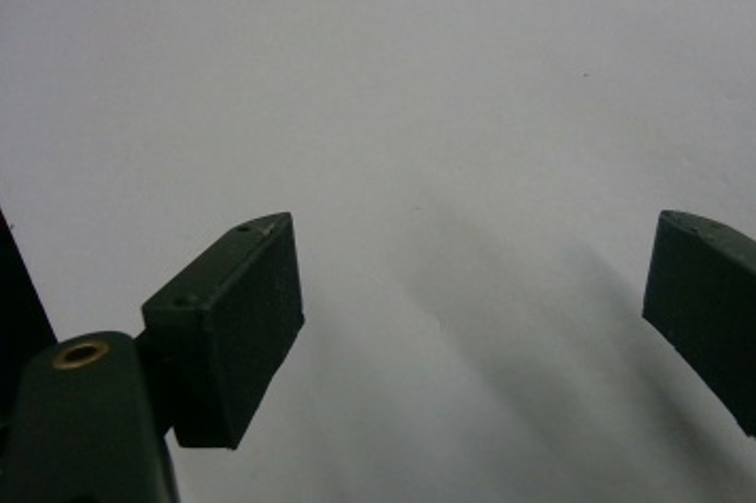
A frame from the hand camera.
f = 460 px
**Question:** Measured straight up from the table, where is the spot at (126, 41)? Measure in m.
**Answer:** The spot at (126, 41) is 0.000 m above the table.

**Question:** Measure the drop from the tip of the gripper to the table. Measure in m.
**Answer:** To bring its tips level with the table, the hand must descend 0.017 m.

